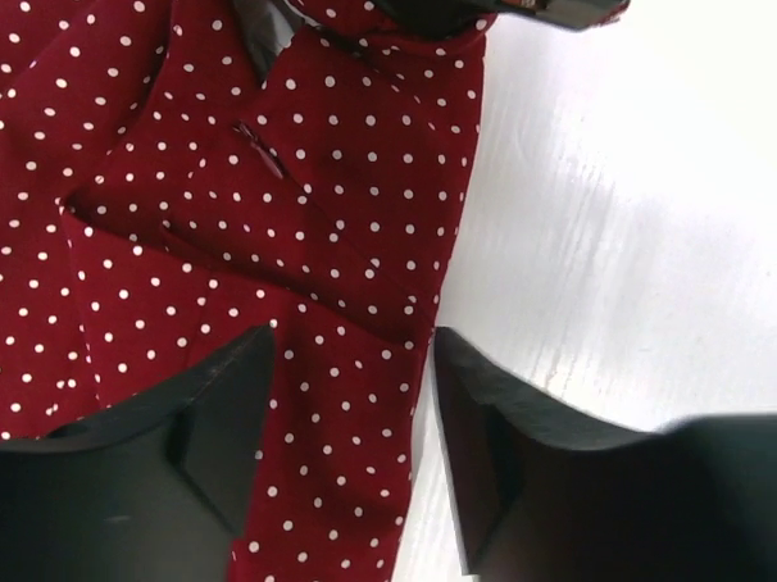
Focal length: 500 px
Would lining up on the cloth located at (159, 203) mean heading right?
Nope.
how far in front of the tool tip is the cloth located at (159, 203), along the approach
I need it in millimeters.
About 58 mm.
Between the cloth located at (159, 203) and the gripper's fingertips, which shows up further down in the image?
The gripper's fingertips.
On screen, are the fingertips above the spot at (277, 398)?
Yep.
